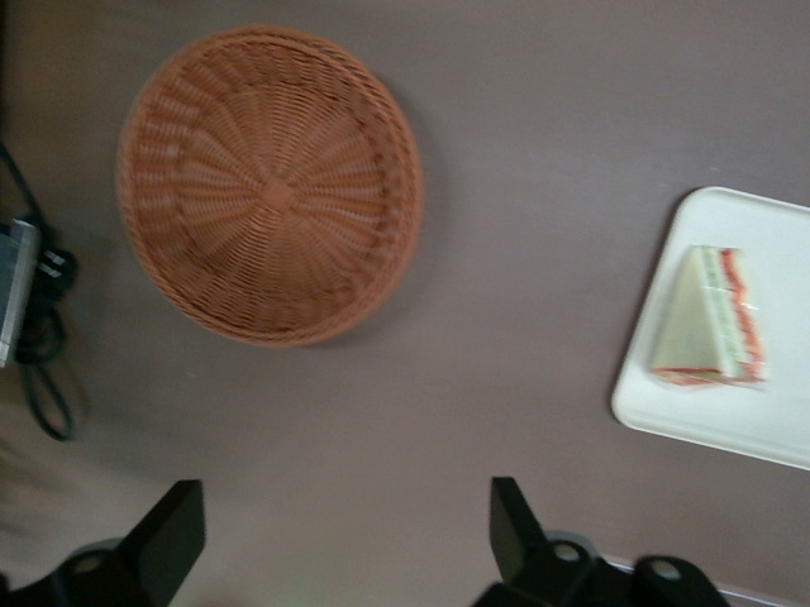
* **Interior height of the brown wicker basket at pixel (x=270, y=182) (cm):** 4.7
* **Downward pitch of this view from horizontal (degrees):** 78
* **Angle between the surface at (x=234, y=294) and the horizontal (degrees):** 39
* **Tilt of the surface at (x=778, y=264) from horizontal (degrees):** 0
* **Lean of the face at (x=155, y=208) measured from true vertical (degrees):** 37
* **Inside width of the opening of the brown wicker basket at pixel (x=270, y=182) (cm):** 27.6
